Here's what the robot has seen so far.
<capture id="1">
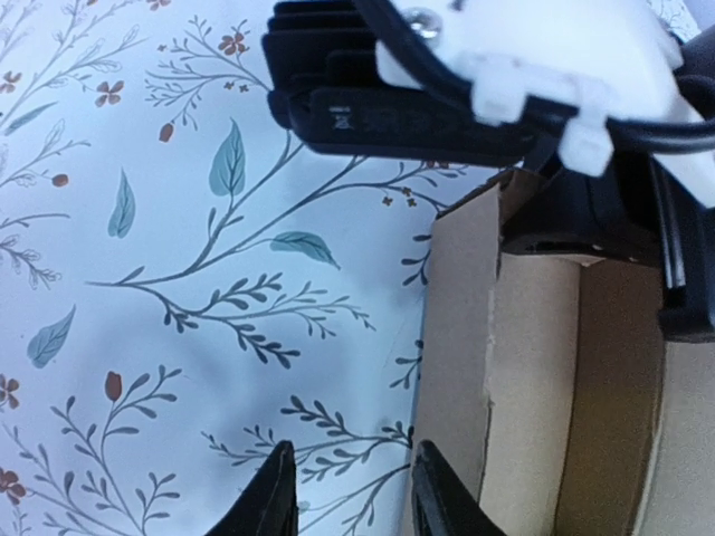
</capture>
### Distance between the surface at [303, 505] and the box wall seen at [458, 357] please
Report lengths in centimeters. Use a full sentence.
In the real scene, the surface at [303, 505] and the box wall seen at [458, 357] are separated by 8.7 centimetres, point to point.

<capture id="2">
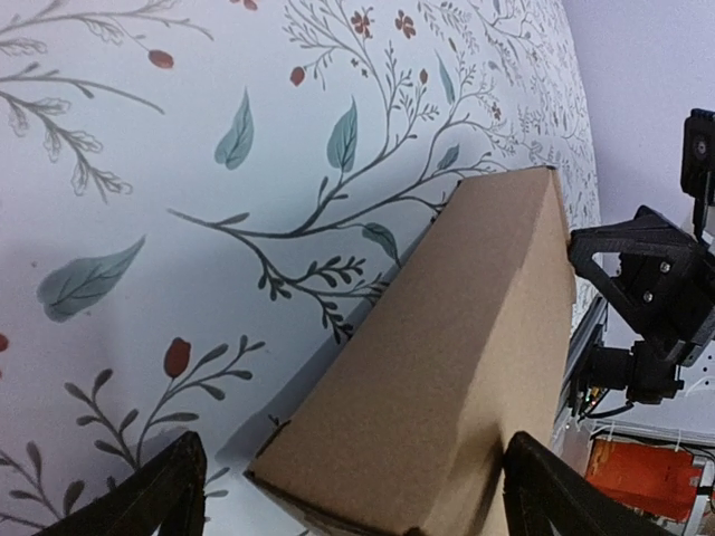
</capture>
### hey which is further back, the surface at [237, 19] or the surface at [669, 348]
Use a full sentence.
Comparing how far the surface at [237, 19] and the surface at [669, 348] are from the camera, the farther is the surface at [669, 348].

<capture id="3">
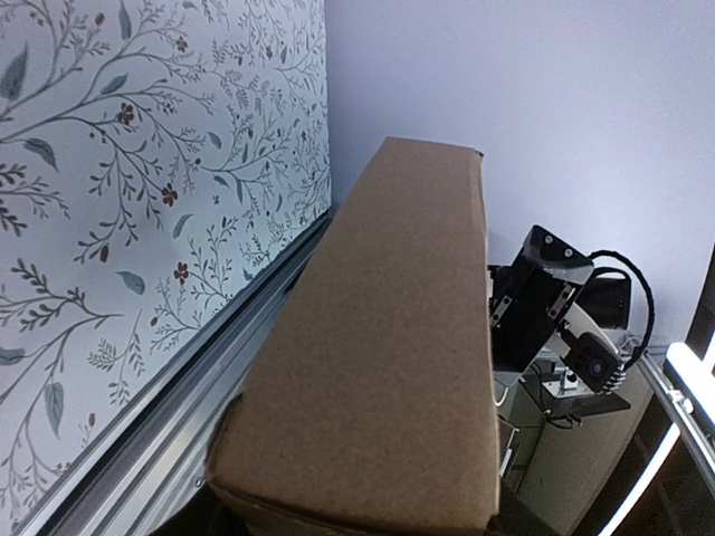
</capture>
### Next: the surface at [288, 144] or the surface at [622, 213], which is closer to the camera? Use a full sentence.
Of the surface at [622, 213] and the surface at [288, 144], the one nearer the lens is the surface at [288, 144].

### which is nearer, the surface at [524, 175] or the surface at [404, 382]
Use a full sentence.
Looking at the surface at [524, 175] and the surface at [404, 382], the camera sits closer to the surface at [404, 382].

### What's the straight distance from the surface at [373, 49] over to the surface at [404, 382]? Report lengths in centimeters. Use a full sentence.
The surface at [373, 49] and the surface at [404, 382] sit about 73.4 centimetres from each other.

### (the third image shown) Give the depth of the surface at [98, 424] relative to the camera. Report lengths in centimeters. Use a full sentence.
The surface at [98, 424] lies at roughly 18.9 centimetres from the camera.

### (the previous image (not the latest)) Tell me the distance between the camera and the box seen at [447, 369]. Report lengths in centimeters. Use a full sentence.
The box seen at [447, 369] has a depth from the camera of 9.6 centimetres.

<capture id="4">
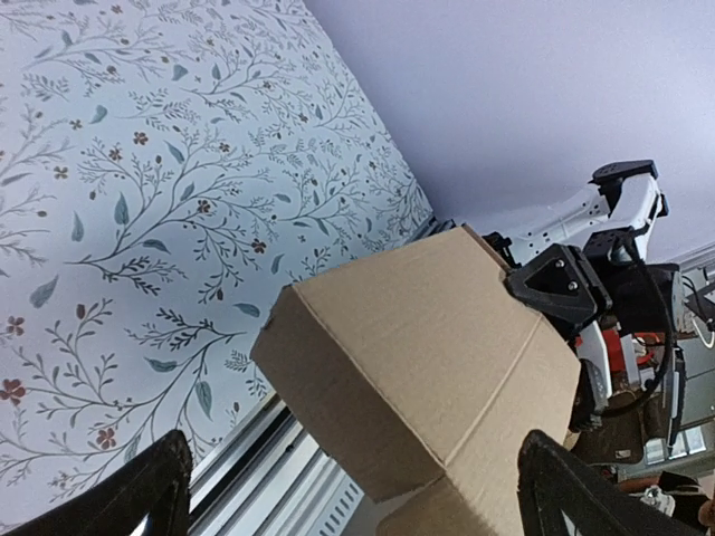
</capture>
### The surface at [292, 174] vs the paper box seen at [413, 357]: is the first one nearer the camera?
no

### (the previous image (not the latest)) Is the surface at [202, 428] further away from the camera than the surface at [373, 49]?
no

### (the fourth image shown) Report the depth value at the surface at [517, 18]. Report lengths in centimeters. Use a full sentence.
The z-distance from the camera to the surface at [517, 18] is 59.7 centimetres.

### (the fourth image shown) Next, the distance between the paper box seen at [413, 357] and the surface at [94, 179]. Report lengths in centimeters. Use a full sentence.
The distance from the paper box seen at [413, 357] to the surface at [94, 179] is 30.0 centimetres.

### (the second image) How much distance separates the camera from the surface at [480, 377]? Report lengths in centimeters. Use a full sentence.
Relative to the camera, the surface at [480, 377] sits at a depth of 9.0 centimetres.

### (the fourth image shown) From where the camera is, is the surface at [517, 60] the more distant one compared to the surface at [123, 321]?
yes

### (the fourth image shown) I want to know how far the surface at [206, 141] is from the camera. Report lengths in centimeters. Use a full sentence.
The surface at [206, 141] has a depth from the camera of 38.7 centimetres.

